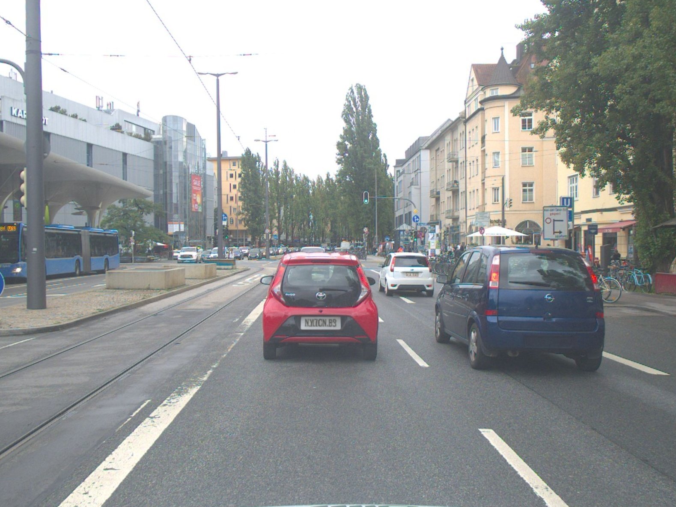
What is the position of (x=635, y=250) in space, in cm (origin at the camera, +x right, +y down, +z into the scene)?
(1284, -13, 3001)

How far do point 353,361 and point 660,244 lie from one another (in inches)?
816

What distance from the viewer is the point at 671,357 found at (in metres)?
10.4

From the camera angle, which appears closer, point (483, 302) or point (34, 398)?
point (34, 398)

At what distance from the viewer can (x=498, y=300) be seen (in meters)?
8.51

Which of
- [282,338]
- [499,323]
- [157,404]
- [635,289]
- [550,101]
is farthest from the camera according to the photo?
[550,101]

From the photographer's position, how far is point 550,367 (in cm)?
888

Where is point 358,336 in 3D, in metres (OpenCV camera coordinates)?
(0.27, 1.04, 9.07)

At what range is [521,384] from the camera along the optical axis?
8.18m

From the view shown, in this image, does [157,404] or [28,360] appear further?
[28,360]

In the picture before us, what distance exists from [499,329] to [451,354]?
6.47ft

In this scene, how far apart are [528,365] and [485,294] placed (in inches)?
50.1

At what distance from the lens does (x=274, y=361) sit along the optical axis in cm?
917

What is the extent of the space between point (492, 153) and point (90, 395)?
75.6 meters

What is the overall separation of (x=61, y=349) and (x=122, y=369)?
2.49m

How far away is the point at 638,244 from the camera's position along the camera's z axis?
27.1m

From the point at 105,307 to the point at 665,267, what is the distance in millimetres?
20594

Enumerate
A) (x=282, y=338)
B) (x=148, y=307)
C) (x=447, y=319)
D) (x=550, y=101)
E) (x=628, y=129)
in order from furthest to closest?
(x=550, y=101) > (x=628, y=129) > (x=148, y=307) > (x=447, y=319) > (x=282, y=338)

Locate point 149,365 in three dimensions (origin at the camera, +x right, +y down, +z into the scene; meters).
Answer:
(-2.47, 1.39, 9.00)

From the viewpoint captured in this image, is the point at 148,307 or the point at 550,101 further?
the point at 550,101

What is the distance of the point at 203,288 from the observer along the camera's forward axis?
27386 millimetres

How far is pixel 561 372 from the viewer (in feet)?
28.8

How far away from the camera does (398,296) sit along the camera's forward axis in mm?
23637
